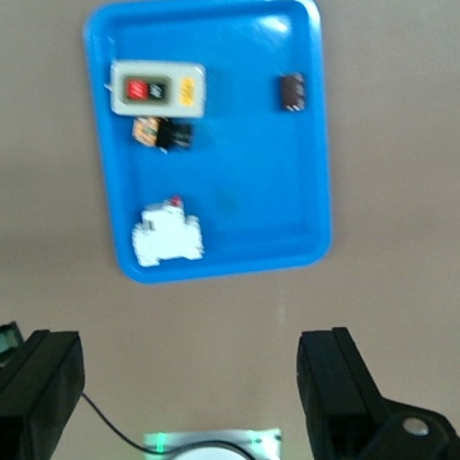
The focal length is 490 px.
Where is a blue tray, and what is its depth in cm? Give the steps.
Pixel: (252, 180)
Opposite edges: (100, 146), (325, 125)
Span in pixels = sqrt((325 - 100)**2 + (146 - 125)**2) = 226 px
Physical span ~ 26.3 cm
Depth = focal length * physical span / span in pixels = 490 * 26.3 / 226 = 57.0 cm
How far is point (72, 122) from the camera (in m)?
0.588
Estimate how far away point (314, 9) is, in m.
0.552
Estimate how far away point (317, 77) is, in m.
0.569
